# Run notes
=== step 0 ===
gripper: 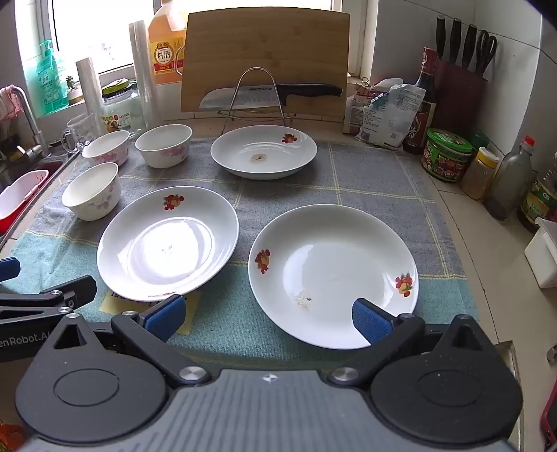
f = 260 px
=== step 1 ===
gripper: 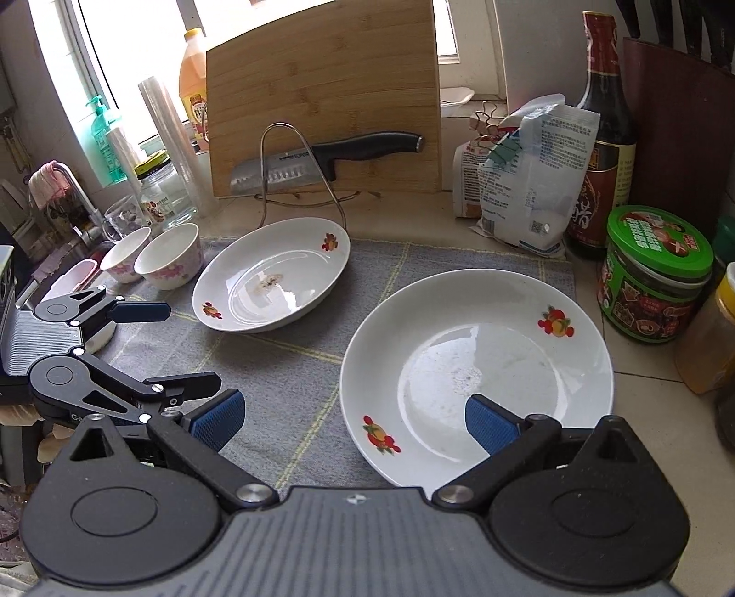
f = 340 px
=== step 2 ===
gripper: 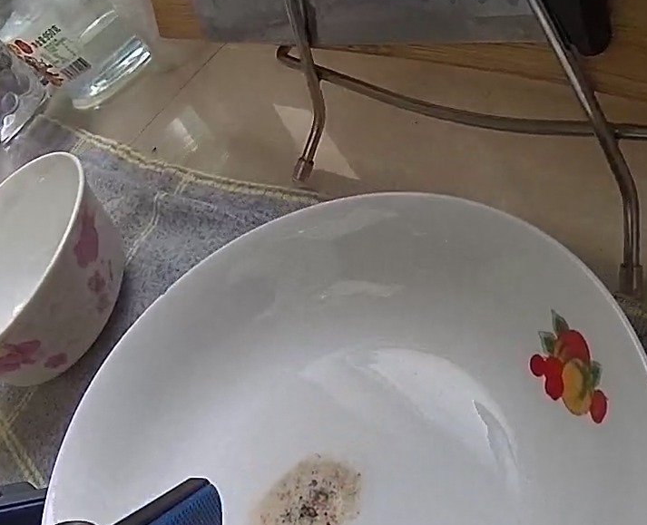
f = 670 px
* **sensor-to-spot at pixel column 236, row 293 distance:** 215 millimetres
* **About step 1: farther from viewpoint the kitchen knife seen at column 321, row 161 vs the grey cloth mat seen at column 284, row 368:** The kitchen knife
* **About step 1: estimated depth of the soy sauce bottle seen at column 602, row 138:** 199 millimetres
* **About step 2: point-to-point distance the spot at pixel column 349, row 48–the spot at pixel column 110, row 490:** 162 millimetres
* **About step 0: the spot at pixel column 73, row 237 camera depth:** 318 millimetres
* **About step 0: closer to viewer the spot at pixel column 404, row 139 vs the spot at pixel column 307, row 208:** The spot at pixel column 307, row 208
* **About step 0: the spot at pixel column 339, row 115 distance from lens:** 476 millimetres
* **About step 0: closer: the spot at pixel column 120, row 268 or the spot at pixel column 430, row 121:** The spot at pixel column 120, row 268
